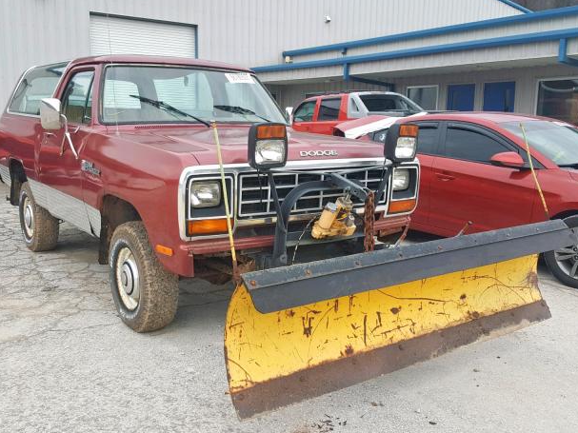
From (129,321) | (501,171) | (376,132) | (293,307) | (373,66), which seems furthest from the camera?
(373,66)

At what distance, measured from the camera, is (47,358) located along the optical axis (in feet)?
12.2

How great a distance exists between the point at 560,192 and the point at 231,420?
13.1 feet

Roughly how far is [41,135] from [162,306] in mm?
2626

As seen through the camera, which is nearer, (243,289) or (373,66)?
(243,289)

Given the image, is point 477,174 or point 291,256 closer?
point 291,256

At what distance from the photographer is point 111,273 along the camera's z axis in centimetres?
429

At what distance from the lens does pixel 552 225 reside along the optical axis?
3846 millimetres

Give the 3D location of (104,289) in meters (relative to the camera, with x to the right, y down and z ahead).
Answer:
(-1.65, 0.66, 5.14)

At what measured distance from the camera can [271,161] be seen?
330cm

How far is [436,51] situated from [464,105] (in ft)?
7.02

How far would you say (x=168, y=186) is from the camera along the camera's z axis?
336 centimetres

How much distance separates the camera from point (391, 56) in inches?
631

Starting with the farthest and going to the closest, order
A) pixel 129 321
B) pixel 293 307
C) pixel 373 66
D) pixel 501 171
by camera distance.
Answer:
pixel 373 66
pixel 501 171
pixel 129 321
pixel 293 307

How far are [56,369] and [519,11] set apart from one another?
3050 centimetres

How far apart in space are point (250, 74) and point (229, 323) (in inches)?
124

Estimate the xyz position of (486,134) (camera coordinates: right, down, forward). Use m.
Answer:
(2.14, -0.89, 6.27)

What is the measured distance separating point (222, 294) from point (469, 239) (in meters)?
2.38

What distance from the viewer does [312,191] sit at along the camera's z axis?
146 inches

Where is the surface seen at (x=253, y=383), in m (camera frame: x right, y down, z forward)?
(-0.17, 0.82, 2.81)

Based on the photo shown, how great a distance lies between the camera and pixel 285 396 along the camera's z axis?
9.38 feet

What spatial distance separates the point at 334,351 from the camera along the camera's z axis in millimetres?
3124

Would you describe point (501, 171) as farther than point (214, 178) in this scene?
Yes
